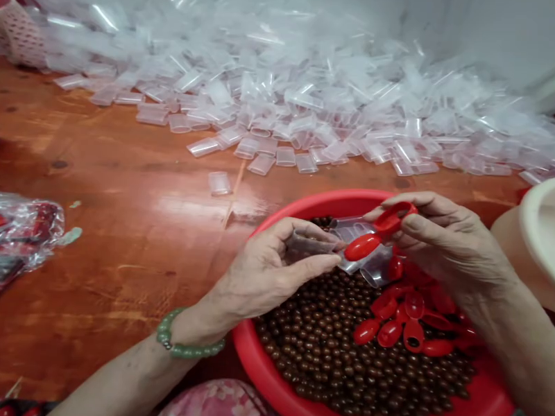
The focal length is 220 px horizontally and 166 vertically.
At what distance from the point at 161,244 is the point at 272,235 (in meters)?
0.24

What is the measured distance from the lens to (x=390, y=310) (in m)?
0.27

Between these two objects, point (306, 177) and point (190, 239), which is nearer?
point (190, 239)

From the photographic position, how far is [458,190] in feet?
1.53

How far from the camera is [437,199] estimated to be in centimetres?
18.1

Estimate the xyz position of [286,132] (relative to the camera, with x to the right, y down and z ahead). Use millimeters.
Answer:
(18, -203, 450)

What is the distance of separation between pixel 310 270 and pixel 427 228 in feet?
0.32

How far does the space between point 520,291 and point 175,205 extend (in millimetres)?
424

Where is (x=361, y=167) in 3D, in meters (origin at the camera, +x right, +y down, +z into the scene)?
(0.177, -0.113, 0.464)

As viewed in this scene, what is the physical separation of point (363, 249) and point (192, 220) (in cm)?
28.0

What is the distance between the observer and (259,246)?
17.9 centimetres

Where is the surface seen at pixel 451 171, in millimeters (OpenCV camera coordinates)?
(390, -110, 498)

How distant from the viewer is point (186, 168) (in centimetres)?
40.9

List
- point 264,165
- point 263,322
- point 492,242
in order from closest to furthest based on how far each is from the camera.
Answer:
point 492,242, point 263,322, point 264,165

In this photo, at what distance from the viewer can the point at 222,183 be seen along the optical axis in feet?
1.29

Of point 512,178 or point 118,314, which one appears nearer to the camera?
point 118,314

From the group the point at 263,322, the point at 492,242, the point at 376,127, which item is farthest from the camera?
the point at 376,127

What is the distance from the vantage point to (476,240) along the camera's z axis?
16.3cm

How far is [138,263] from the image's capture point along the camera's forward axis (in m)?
0.34

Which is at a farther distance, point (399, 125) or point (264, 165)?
point (399, 125)

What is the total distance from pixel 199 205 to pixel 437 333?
399 mm

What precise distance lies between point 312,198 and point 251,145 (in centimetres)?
23.8

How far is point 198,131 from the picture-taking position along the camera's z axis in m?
0.45
